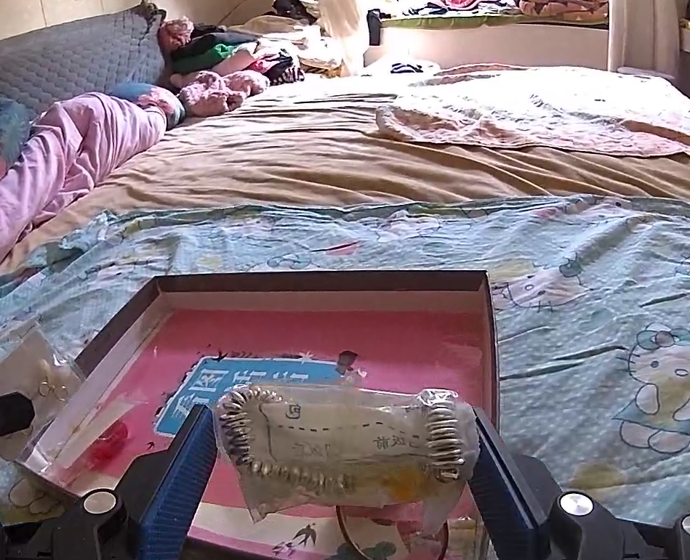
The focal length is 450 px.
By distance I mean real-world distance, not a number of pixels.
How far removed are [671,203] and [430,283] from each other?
14.41 inches

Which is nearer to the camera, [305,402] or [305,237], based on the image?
[305,402]

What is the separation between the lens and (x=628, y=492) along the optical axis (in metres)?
0.184

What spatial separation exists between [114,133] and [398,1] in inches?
93.46

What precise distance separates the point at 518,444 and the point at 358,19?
2.637m

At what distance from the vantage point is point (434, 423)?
0.324 ft

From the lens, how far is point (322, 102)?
50.23 inches

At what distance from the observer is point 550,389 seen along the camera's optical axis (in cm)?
25.9

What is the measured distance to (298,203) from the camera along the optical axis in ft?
2.012

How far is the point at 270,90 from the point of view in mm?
1731

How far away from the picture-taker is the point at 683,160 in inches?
21.62

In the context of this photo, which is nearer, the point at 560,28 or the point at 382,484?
the point at 382,484

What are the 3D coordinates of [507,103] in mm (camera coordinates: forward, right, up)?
(934, 378, 414)

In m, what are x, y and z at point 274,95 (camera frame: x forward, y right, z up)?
(1.611, -0.269, 0.717)

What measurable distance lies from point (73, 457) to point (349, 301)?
248 millimetres

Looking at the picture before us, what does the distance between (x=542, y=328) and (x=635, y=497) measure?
150 mm

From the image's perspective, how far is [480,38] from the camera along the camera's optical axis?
7.829 feet

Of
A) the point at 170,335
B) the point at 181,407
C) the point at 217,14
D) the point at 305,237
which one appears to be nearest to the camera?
the point at 181,407

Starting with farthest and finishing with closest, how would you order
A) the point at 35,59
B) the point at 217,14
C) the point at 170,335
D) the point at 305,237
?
the point at 217,14, the point at 35,59, the point at 305,237, the point at 170,335

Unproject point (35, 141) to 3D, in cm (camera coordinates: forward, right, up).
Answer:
(79.3, -69.2, 32.1)

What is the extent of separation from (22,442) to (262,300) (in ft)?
0.774

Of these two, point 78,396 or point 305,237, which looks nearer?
point 78,396

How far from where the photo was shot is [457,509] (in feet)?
0.673
